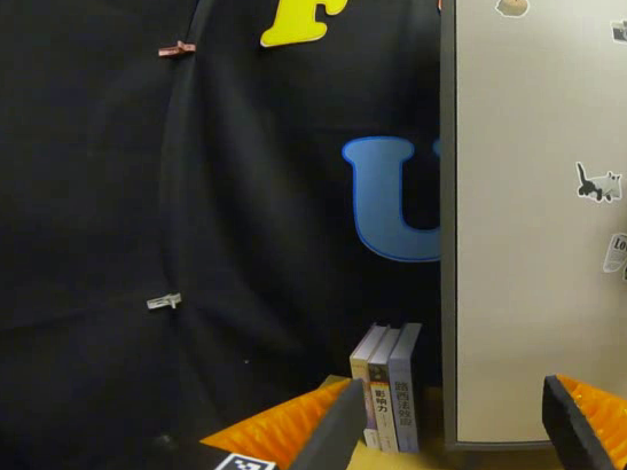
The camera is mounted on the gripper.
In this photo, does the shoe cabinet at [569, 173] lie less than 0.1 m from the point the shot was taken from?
nope
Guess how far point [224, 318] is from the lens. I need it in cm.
96.0 cm
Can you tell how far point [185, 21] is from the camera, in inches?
33.1 in
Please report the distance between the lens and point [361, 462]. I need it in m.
0.587 m
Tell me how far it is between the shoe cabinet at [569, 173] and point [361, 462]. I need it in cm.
67.1 cm
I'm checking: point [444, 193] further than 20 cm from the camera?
yep
